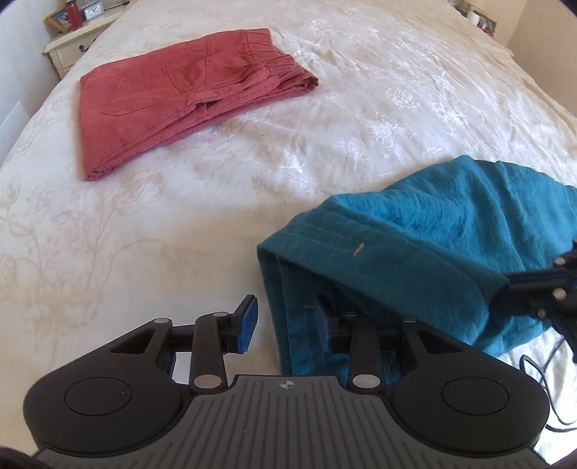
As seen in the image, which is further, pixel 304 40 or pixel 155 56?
pixel 304 40

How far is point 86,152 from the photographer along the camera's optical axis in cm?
21.4

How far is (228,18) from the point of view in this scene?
425 millimetres

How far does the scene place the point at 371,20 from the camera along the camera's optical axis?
53.2 cm

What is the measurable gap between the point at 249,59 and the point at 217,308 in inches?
12.71

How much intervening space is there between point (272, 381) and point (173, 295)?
0.455ft

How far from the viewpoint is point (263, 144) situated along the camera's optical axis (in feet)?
0.85

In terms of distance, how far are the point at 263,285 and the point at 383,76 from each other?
0.38 m

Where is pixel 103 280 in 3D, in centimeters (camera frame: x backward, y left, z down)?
(-17.2, 14.1, 3.0)

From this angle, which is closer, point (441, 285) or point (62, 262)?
point (441, 285)

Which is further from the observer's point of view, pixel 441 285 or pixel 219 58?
pixel 219 58

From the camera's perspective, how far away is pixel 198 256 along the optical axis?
0.20m

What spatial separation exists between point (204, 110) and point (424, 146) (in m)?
0.26

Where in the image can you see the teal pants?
[426,235]

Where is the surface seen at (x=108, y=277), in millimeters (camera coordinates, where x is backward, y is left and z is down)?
(-174, 138, 27)

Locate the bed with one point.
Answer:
(144,216)

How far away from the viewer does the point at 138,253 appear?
0.19m

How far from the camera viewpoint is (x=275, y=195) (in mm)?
229

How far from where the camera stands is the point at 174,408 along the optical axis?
0.05m
